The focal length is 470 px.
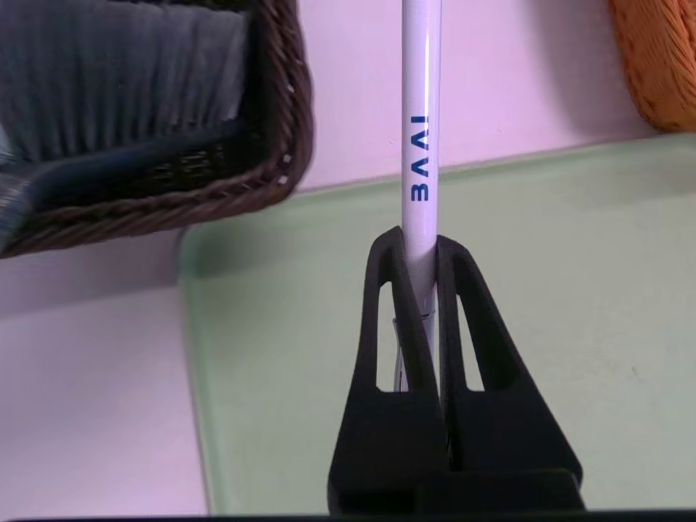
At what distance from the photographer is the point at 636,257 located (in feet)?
0.992

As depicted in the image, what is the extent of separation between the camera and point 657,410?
0.284m

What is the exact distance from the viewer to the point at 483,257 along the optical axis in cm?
30.2

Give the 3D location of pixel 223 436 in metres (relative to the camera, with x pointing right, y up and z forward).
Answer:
(-0.073, -0.104, 0.282)

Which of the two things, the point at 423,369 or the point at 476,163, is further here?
the point at 476,163

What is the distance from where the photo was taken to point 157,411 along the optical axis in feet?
0.936

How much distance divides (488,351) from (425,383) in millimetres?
17

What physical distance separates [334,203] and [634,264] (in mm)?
207

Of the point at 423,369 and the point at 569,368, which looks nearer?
the point at 423,369

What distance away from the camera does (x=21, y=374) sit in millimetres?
289

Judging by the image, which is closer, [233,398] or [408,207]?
[408,207]

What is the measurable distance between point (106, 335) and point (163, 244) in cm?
6.4

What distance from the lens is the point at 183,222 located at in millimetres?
211

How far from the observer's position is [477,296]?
102 mm

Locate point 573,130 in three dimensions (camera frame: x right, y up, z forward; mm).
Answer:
(161, 93, 320)

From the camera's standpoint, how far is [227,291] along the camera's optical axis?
0.297m

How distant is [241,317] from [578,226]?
230 mm
